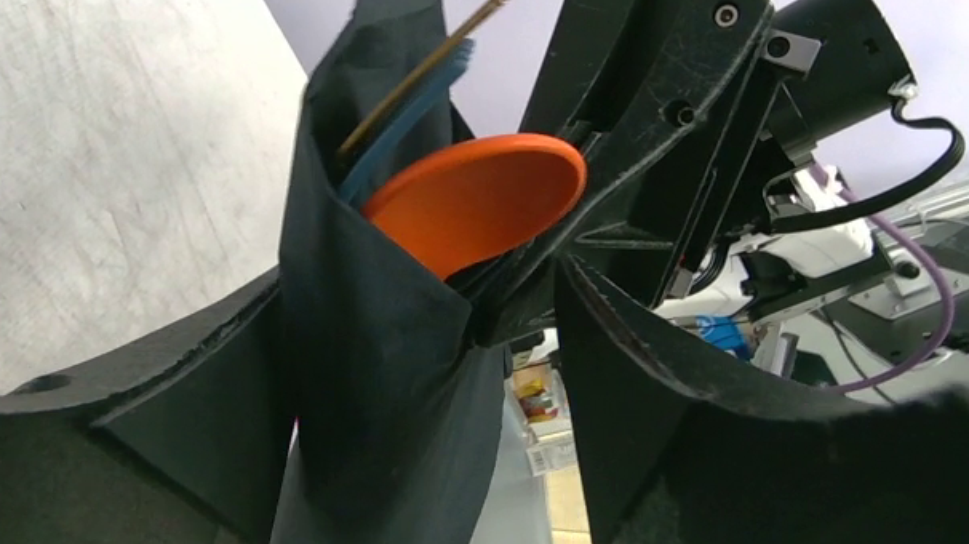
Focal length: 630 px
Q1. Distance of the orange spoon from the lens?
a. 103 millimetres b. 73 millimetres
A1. a

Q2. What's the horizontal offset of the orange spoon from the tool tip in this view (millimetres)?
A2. Right: 9 millimetres.

